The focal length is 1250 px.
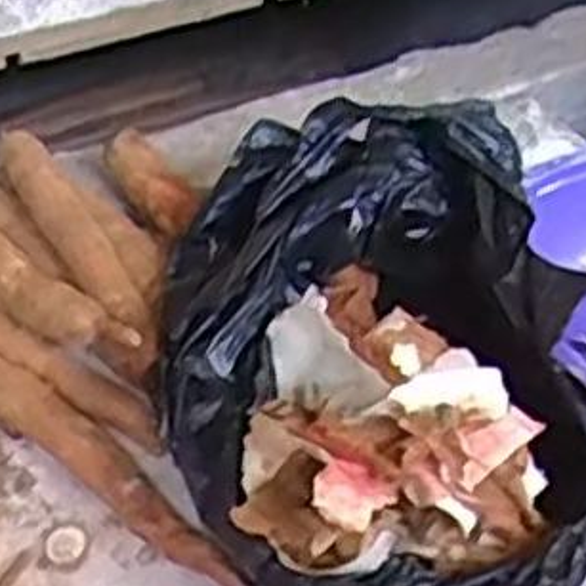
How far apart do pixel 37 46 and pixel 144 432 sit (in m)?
0.365

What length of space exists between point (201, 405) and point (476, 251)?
0.167 m

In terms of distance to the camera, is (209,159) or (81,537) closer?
(81,537)

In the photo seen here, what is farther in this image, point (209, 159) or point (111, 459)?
point (209, 159)

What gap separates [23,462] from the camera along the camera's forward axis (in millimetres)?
651

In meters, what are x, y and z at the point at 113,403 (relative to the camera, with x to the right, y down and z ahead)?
(-0.097, 0.060, 0.672)

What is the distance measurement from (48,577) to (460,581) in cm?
19.5

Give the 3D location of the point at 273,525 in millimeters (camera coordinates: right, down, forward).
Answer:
(-9, 104, 561)

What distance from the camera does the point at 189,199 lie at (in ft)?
2.454

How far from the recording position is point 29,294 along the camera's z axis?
26.72 inches

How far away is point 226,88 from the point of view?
5.684 ft

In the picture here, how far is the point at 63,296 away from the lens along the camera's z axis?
0.667 metres

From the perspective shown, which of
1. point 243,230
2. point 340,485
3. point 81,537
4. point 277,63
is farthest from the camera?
point 277,63

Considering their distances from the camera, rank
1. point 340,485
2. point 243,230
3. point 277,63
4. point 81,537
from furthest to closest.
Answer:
point 277,63
point 243,230
point 81,537
point 340,485

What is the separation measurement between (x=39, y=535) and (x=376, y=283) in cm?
23.9

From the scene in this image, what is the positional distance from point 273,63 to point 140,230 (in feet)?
3.213

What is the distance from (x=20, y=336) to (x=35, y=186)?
97mm

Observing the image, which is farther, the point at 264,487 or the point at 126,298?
the point at 126,298

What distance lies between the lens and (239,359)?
2.093 ft

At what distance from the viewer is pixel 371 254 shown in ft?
2.347

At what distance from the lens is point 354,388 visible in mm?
619

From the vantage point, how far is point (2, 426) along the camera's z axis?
0.662 meters

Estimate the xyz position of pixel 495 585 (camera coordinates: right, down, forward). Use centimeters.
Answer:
(8.8, 12.7, 55.3)
